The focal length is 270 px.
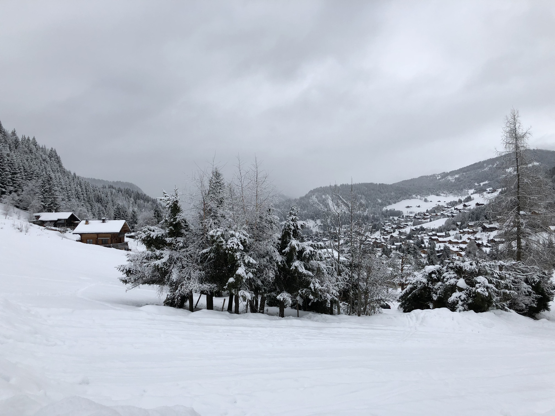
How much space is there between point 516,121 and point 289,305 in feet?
60.4

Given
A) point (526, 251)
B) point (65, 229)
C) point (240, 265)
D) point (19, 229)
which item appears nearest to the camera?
point (240, 265)

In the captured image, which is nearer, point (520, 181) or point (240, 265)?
point (240, 265)

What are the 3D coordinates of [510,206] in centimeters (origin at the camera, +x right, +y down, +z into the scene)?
(1469, -8, 1695)

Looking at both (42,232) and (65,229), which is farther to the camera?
(65,229)

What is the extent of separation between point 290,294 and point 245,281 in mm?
2937

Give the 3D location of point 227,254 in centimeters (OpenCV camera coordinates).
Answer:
(-249, 231, 1342)

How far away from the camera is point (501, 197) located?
679 inches

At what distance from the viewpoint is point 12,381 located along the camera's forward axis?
3.96m

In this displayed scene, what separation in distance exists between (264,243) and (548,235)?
16.9 m

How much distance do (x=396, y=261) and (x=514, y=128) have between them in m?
20.4

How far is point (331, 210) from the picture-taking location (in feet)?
59.4

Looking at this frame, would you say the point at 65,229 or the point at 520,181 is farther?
the point at 65,229

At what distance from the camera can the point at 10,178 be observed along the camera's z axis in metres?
62.9

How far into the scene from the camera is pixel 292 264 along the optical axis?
14.0 m

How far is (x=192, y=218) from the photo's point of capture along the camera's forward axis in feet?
50.3

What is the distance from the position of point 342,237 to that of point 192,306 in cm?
1009

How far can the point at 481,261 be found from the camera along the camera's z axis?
15.5 m

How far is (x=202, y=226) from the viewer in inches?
588

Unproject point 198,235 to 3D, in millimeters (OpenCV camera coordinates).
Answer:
(-4389, 1546, 14883)

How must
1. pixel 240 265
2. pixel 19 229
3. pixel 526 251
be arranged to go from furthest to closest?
1. pixel 19 229
2. pixel 526 251
3. pixel 240 265

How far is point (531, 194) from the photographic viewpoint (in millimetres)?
16547

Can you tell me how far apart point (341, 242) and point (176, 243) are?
10.7 metres
